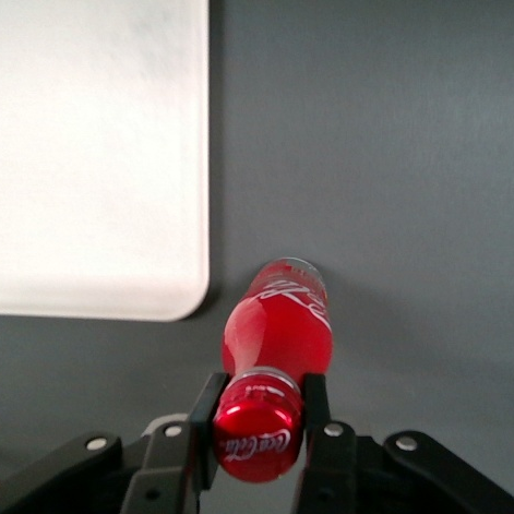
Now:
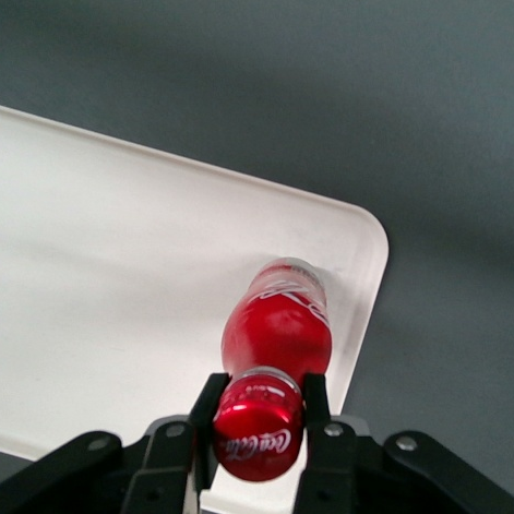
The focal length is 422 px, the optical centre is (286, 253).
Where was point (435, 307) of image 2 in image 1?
[287, 31]
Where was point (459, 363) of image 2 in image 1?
[332, 89]
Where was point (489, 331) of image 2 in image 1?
[355, 42]
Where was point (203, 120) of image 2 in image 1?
out of view
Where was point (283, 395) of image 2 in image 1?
moved
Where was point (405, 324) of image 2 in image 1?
[259, 60]
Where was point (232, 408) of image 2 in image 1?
moved
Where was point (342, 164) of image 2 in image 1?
out of view
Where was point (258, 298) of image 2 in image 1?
moved
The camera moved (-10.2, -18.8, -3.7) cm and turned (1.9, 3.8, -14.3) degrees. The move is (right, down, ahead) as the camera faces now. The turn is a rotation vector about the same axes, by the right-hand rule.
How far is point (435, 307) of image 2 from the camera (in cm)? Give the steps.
Same point in image 1: (287, 31)
Lens distortion: small
Corrected for the turn = (287, 31) rotated by (-1.9, -3.8, 14.3) degrees = (312, 52)
Parallax in y = 52 − 307 = -255 px
Pixels from centre = 52 − 253 = -201 px
Depth = (focal length × move down − pixels from centre × move ahead) / parallax = (422 × (-18.8) − (-201) × (-3.7)) / (-255) = (-7933.6 − 743.7) / (-255) = -8677.3 / (-255) = 34.0 cm
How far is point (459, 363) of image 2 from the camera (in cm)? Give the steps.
Same point in image 1: (332, 89)
Lens distortion: small
Corrected for the turn = (332, 89) rotated by (-1.9, -3.8, 14.3) degrees = (340, 119)
Parallax in y = 119 − 363 = -244 px
Pixels from centre = 119 − 253 = -134 px
Depth = (focal length × move down − pixels from centre × move ahead) / parallax = (422 × (-18.8) − (-134) × (-3.7)) / (-244) = (-7933.6 − 495.8) / (-244) = -8429.4 / (-244) = 34.5 cm
